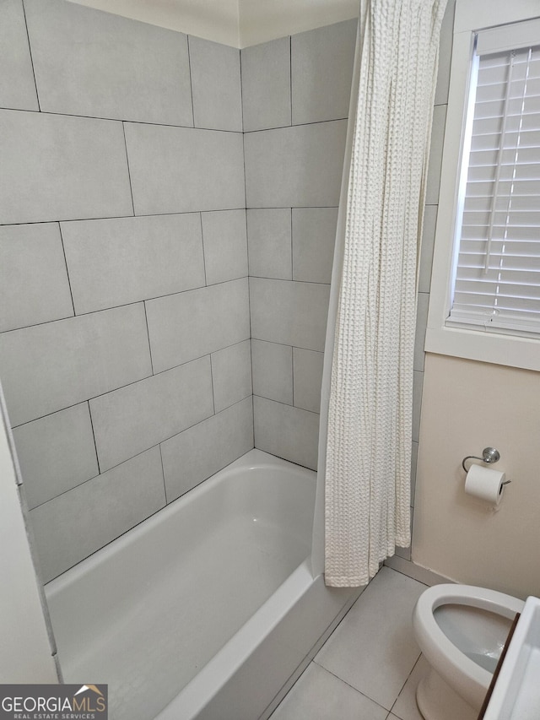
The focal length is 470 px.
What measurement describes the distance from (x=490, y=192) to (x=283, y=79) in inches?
34.0

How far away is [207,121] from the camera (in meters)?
1.77

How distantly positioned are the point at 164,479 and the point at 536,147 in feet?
5.61

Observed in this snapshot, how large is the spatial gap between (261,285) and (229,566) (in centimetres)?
122

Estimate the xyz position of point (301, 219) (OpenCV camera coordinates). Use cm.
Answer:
(12, -55, 186)

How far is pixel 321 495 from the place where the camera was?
1.61 metres

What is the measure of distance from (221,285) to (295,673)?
1471 mm

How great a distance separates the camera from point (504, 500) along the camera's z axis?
5.46 ft

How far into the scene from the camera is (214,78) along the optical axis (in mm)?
1757

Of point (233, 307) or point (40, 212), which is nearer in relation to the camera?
point (40, 212)

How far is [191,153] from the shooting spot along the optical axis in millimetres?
1729

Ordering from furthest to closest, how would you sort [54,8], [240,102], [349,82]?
[240,102] > [349,82] > [54,8]

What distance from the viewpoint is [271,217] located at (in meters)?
1.95

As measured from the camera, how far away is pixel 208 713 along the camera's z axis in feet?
4.05

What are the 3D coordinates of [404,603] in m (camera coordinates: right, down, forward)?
(0.55, 0.99, 1.93)

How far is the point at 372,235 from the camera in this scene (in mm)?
1384

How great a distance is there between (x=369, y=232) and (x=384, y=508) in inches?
39.5

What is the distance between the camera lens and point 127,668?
1589 millimetres

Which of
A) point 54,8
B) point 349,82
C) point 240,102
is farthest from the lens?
point 240,102

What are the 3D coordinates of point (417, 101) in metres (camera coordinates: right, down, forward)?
(0.42, -0.74, 1.35)

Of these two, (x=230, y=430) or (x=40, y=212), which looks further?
(x=230, y=430)

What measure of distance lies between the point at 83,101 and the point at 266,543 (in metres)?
1.84

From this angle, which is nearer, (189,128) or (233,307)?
(189,128)
